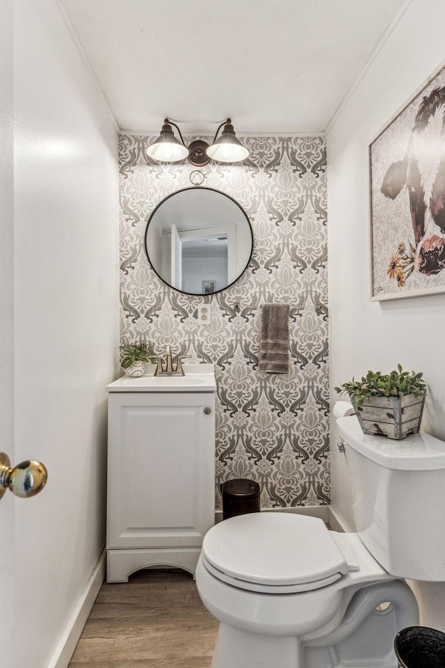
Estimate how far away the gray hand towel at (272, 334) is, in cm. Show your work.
Edges: (275, 303), (273, 374)
Actual span: about 40.1 cm
Span in the image = sqrt((275 - 273)^2 + (374 - 303)^2) = 71 px
Focal length: about 400 px
Distance from the camera = focal length * actual span / span in the image = 400 * 40.1 / 71 = 225.9 cm
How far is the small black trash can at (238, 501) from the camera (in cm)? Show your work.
Edges: (240, 478), (240, 515)
Actual span: about 18.6 cm
Span in the image = 515 - 478 = 37 px
Distance from the camera = focal length * actual span / span in the image = 400 * 18.6 / 37 = 201.1 cm
